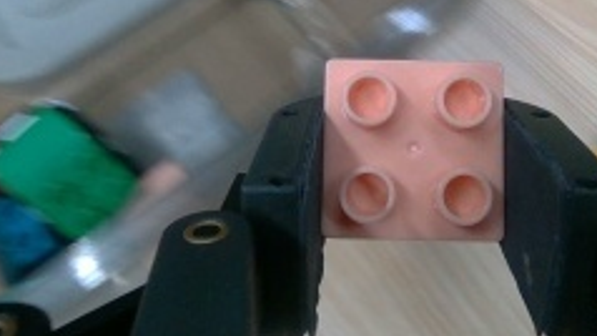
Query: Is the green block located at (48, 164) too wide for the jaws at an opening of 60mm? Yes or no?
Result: No.
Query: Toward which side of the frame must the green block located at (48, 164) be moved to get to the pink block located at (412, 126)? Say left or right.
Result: Right.
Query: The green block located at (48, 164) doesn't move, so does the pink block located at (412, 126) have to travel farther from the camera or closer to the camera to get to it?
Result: Farther.
